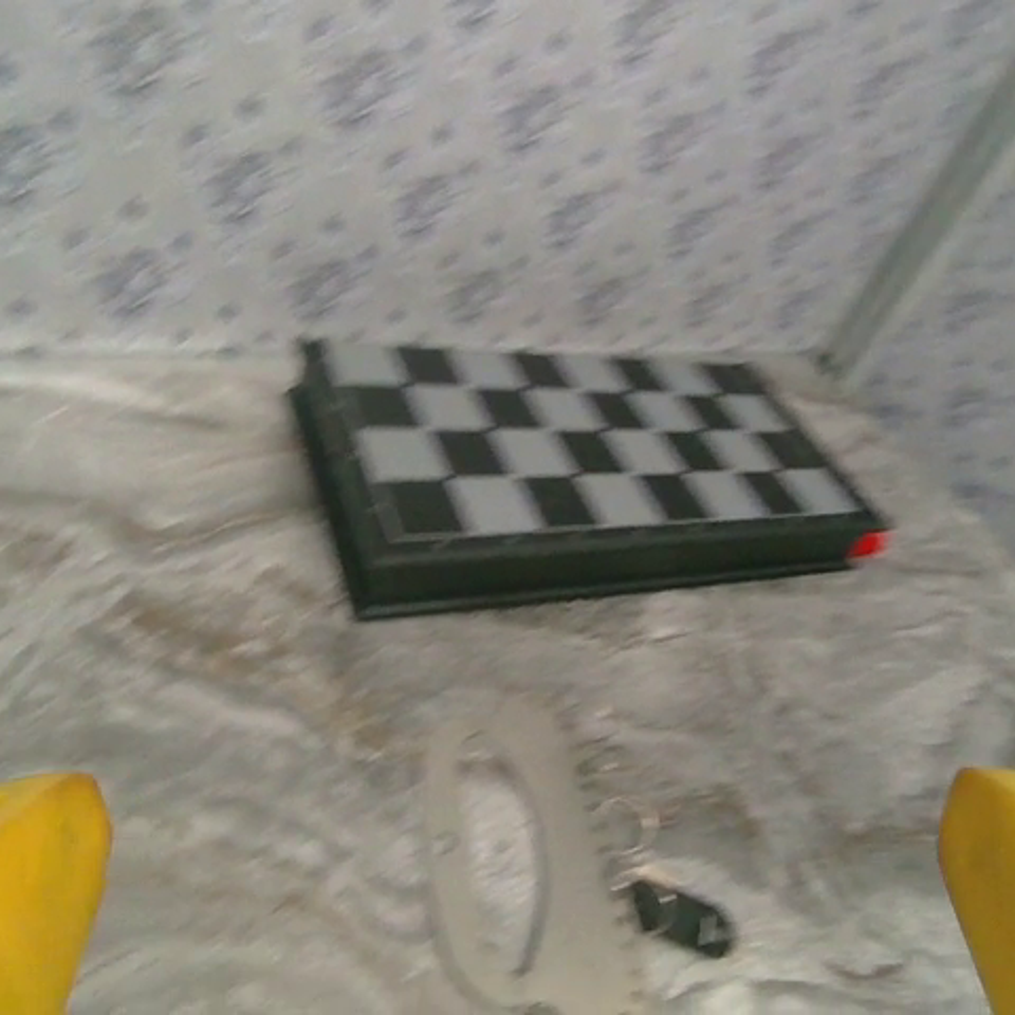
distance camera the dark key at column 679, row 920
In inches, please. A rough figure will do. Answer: 14 inches.
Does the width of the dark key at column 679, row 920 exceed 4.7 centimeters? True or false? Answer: False.
